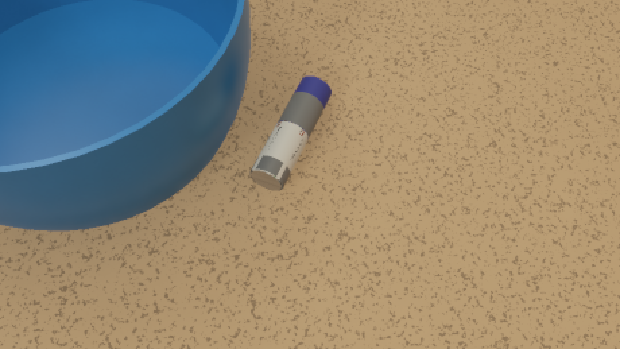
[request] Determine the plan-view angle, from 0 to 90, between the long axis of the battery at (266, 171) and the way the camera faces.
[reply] 26 degrees.
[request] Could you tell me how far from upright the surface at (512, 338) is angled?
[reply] 90 degrees.
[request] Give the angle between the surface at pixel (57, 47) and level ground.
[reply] 0 degrees.
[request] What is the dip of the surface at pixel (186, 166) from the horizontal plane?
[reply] 77 degrees.
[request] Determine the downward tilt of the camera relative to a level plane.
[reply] 60 degrees.
